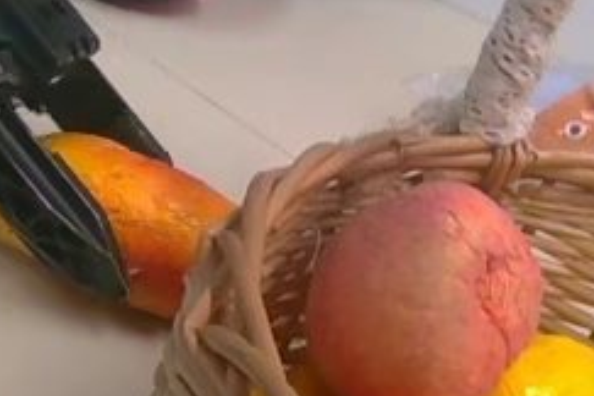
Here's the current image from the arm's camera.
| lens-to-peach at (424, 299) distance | 9 in |
